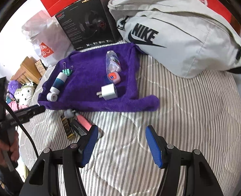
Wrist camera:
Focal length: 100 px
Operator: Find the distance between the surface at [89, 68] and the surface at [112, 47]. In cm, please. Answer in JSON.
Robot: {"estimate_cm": 9.8}
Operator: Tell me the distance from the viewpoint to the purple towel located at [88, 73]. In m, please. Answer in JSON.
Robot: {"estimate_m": 0.284}
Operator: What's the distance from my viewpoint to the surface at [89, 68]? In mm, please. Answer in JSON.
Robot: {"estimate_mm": 295}
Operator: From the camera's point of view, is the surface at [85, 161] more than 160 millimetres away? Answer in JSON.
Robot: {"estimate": false}
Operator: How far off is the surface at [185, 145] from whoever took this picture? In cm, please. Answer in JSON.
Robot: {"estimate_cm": 13.6}
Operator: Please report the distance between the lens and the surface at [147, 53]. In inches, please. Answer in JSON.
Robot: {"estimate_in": 9.6}
